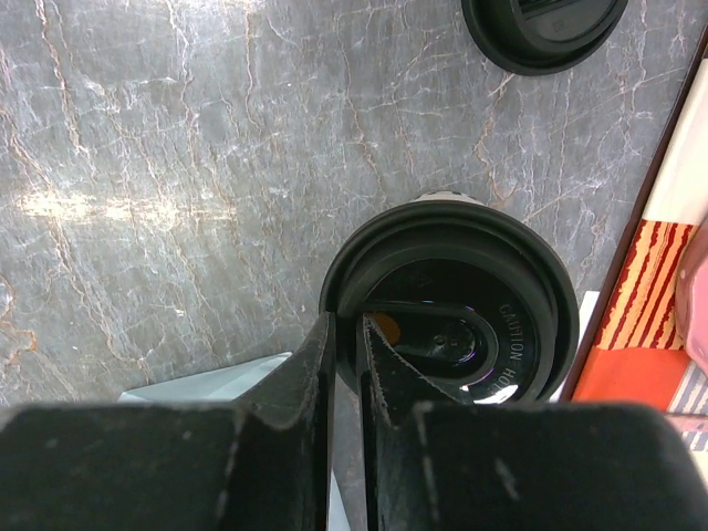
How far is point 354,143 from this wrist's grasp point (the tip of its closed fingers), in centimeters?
12.6

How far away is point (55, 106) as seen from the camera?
8.40 inches

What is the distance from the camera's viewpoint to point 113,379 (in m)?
0.269

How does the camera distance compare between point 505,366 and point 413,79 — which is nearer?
point 505,366

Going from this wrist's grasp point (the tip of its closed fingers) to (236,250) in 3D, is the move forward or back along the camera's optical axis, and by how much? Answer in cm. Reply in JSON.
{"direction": "forward", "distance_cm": 10.1}

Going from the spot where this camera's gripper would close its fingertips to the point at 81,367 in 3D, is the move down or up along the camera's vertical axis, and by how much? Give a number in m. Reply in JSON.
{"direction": "down", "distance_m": 0.041}

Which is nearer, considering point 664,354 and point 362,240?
point 362,240

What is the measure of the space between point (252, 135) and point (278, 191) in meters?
0.033

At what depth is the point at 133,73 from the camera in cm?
21.3

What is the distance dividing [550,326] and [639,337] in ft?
0.740

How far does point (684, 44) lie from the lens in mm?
243

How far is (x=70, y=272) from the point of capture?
0.795 ft

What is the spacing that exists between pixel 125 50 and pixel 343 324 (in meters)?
0.178

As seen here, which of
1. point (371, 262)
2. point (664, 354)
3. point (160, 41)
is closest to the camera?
point (371, 262)

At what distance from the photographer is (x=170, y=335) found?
0.864 feet

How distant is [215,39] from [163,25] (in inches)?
0.97

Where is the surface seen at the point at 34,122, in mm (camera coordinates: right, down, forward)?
(-159, -72, 215)

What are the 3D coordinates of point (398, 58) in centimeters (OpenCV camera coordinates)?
(2.5, -10.9, 22.6)

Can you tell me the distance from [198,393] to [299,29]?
21.8cm

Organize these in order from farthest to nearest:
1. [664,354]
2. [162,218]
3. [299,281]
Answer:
[664,354]
[299,281]
[162,218]

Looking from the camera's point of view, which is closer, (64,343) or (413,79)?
(413,79)

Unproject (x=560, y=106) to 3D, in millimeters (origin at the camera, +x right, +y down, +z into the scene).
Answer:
(119, -91, 246)

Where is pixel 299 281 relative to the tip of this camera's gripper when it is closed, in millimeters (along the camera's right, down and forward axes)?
(-30, -12, 113)

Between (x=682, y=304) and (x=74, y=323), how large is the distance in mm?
385

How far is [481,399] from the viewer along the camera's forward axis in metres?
0.153

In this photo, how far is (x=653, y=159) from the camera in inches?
10.38

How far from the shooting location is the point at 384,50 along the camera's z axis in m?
0.224
